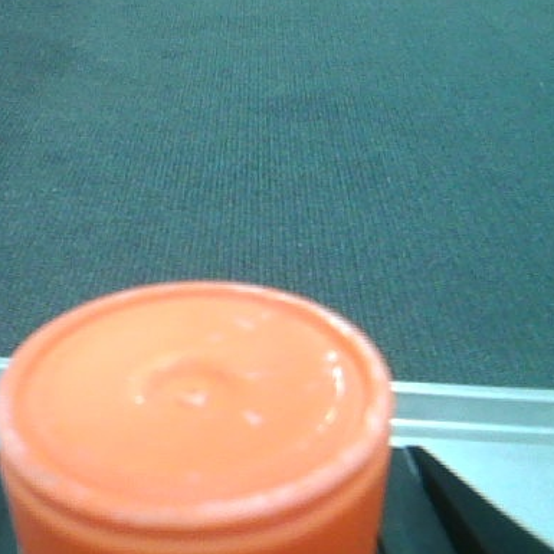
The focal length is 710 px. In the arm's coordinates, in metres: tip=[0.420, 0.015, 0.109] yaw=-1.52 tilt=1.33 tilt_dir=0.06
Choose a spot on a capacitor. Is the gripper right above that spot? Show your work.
Capacitor: pixel (193, 415)
Spot straight below the gripper: (194, 479)
Gap right in the picture ≈ 0.000 m
Gap up in the picture ≈ -0.026 m, after correcting for the viewing angle (in raw pixels, the point is above the landing spot)
Picture right, in the arm's axes = (cos(yaw), sin(yaw)) = (cos(-1.52), sin(-1.52)) = (0.051, -0.999)
Picture up, in the arm's axes = (-sin(yaw), cos(yaw)) = (0.999, 0.051)
Move = gap right × picture right + gap up × picture up = 0.000 × (0.051, -0.999) + (-0.026) × (0.999, 0.051) = (-0.026, -0.001) m
New position = tip + move = (0.420, 0.015) + (-0.026, -0.001) = (0.394, 0.014) m
Length of the move = √((-0.026)² + (-0.001)²) = 0.026 m
Lined up (within 0.02 m)? 0.026 ≥ 0.02, so no
